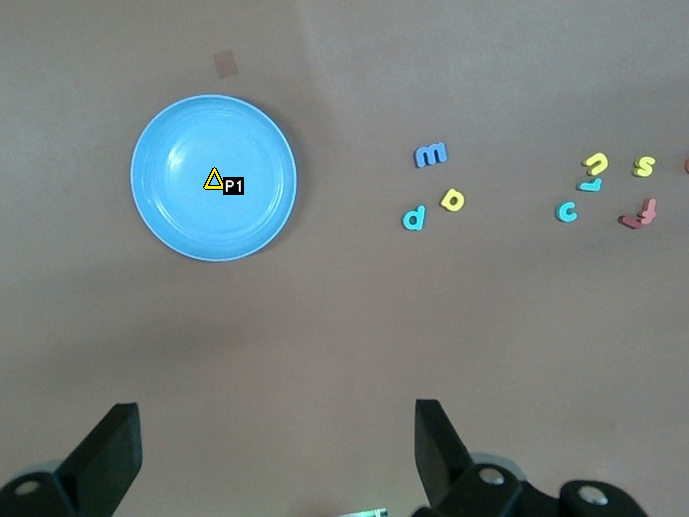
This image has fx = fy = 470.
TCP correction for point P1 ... Left: 107 mm, then up: 94 mm.
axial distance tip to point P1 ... 414 mm.
